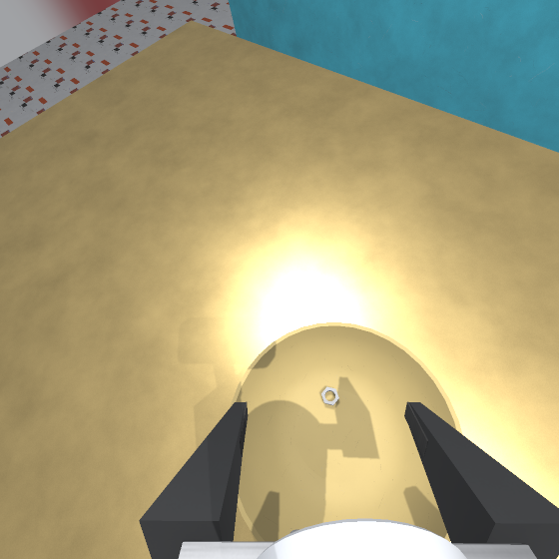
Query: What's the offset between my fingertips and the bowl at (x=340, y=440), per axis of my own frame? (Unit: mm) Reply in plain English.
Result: Head 25 millimetres to the right, 92 millimetres down and 55 millimetres forward.
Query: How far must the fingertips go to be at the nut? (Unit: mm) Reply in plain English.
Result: Roughly 103 millimetres.
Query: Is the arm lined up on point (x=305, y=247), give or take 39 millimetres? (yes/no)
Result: yes
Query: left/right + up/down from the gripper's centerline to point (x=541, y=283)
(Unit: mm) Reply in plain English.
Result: Jog 216 millimetres to the right and 9 millimetres up.
